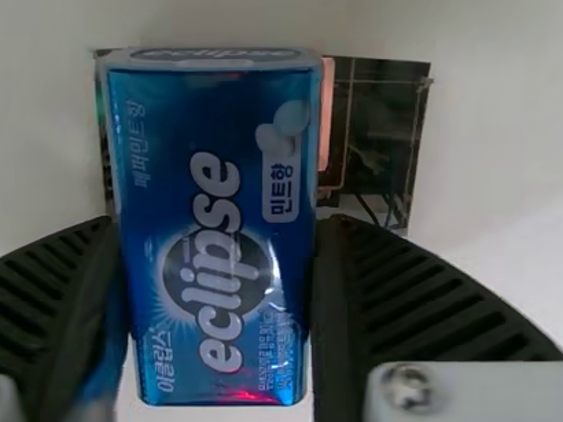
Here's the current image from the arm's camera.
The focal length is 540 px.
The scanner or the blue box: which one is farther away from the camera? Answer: the scanner
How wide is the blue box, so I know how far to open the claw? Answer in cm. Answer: 3.8 centimeters
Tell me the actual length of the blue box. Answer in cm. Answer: 7.6 centimeters
